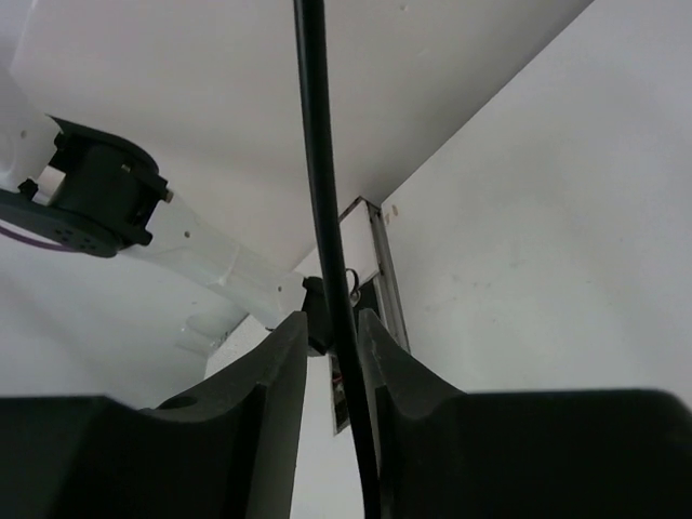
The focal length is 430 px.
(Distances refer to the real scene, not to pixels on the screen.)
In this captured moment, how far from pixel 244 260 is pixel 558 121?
388 mm

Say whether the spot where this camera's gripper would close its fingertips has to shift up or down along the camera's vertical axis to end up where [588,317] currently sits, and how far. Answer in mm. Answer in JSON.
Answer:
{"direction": "down", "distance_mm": 27}

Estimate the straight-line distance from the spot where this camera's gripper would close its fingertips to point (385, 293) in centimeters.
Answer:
45.6

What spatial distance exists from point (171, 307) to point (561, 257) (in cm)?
81.4

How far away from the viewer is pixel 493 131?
0.574 m

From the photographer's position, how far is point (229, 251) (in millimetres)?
447

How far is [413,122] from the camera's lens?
0.721 m

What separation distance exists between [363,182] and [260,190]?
189 mm

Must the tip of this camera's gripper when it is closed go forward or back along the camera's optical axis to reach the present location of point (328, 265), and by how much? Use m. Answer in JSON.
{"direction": "back", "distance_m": 0.046}

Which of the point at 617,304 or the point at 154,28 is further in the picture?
the point at 154,28

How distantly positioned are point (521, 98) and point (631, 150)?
0.197 metres

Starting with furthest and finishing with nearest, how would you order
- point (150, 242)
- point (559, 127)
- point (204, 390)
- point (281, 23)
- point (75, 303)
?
1. point (75, 303)
2. point (281, 23)
3. point (559, 127)
4. point (150, 242)
5. point (204, 390)

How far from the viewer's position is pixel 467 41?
64.0 centimetres

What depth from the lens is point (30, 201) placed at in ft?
1.139

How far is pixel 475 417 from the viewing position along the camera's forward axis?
0.033m

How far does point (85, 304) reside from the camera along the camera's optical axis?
90.8 centimetres

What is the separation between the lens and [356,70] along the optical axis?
0.652 m

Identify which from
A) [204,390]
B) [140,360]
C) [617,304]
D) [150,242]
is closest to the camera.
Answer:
[204,390]

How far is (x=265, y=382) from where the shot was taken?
3.32 inches

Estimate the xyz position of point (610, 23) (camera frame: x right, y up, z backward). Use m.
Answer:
(0.303, 0.277, -0.488)

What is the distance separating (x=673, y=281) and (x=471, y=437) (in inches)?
14.74

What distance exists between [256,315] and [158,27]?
40.6 cm

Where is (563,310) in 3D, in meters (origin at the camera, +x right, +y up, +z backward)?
(0.194, -0.043, -0.382)

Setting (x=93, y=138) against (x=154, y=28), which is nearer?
(x=93, y=138)

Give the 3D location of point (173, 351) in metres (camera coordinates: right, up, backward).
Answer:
(-0.433, -0.221, -1.055)

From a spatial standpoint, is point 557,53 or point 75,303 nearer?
point 557,53

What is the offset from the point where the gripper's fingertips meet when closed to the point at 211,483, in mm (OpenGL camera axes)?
(-13, -10, 93)
